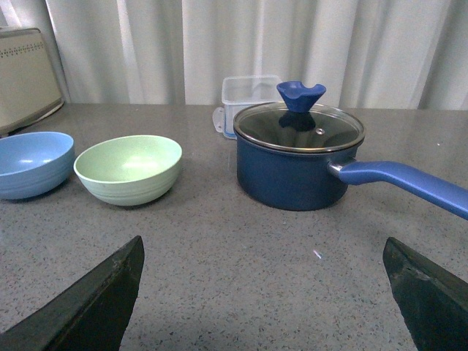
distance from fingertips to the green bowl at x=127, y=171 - 37.1 centimeters
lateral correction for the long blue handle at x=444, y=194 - right
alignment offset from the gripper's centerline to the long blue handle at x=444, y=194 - right 16.3 centimeters and down 5.9 centimeters
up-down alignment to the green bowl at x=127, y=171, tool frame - down 13.6 centimeters
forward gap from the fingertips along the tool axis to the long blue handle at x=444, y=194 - 12.3 centimeters
